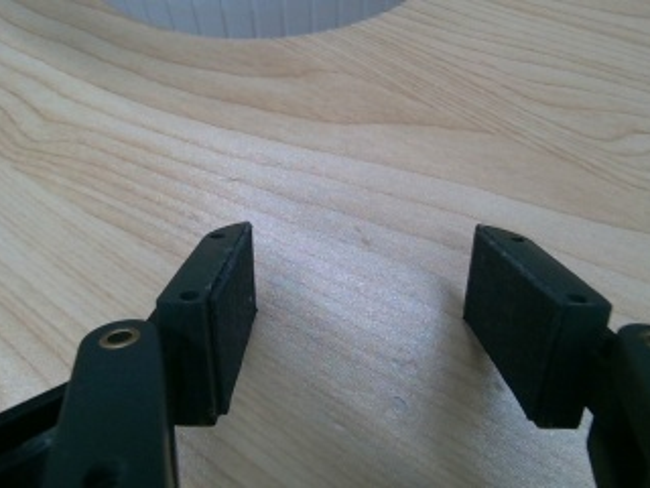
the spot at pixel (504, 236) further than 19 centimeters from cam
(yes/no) No.
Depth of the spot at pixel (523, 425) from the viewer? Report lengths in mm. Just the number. 96
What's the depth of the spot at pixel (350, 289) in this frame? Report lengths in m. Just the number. 0.11
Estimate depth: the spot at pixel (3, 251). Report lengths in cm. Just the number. 12
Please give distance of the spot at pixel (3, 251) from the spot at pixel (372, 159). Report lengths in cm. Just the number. 10
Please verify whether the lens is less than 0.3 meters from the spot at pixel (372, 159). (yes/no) Yes.
